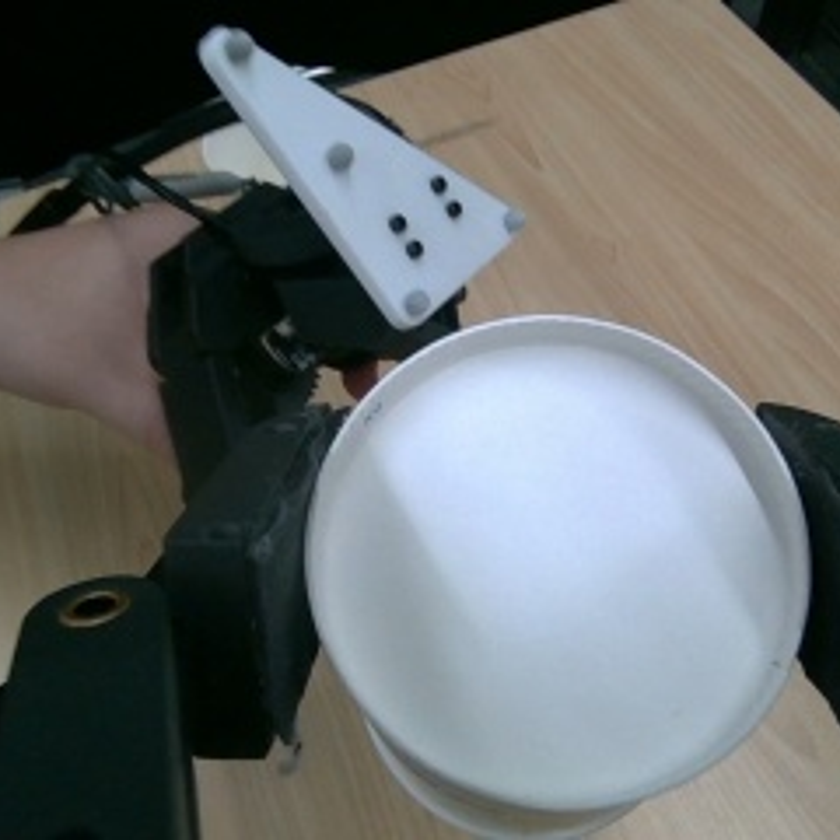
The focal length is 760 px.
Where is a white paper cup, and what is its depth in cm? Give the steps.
Position in the image: (558, 533)
Edges: (441, 341), (674, 784)
Apparent size = sqrt((674 - 441)^2 + (784 - 341)^2) = 501 px
True size ≈ 5.2 cm
Distance from the camera = focal length * true size / apparent size = 760 * 5.2 / 501 = 7.9 cm
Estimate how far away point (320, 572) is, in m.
0.08
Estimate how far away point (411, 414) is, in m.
0.09
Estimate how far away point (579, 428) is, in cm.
8.6
